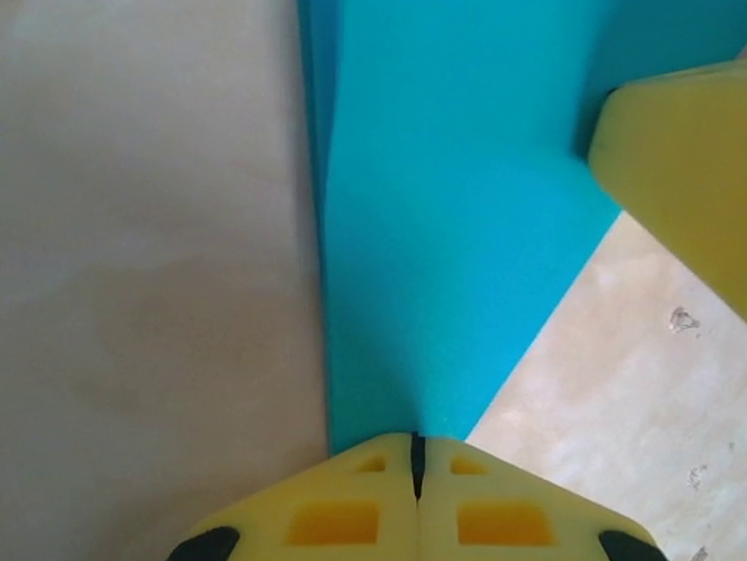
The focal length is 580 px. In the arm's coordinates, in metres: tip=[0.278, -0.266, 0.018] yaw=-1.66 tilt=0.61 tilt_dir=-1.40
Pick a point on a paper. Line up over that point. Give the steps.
Paper: pixel (471, 40)
Going straight down, the gripper lands at: (404, 453)
Error right in the picture ≈ 0.009 m
Error up in the picture ≈ 0.065 m
Picture right, in the arm's axes = (cos(yaw), sin(yaw)) = (cos(-1.66), sin(-1.66)) = (-0.089, -0.996)
Picture up, in the arm's axes = (-sin(yaw), cos(yaw)) = (0.996, -0.089)
Move = error right × picture right + error up × picture up = 0.009 × (-0.089, -0.996) + 0.065 × (0.996, -0.089) = (0.064, -0.015) m
New position = tip + move = (0.278, -0.266) + (0.064, -0.015) = (0.342, -0.281) m
Distance to move = √(0.064² + (-0.015)²) = 0.066 m
Lined up before moving (within 0.02 m)? 0.066 ≥ 0.02, so no
